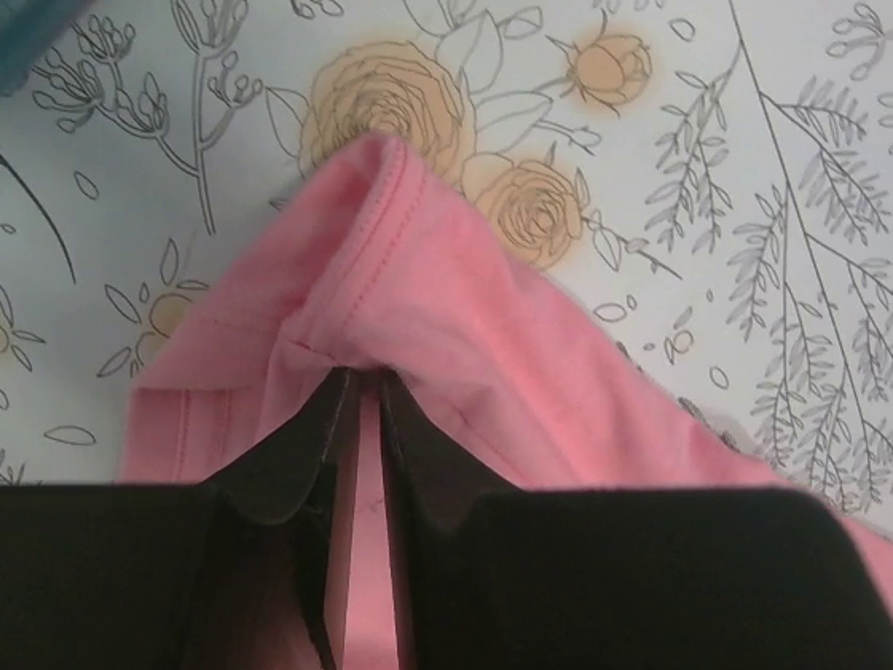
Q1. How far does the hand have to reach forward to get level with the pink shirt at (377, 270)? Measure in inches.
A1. 0.6 in in the pointing direction.

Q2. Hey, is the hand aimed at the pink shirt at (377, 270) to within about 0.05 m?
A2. yes

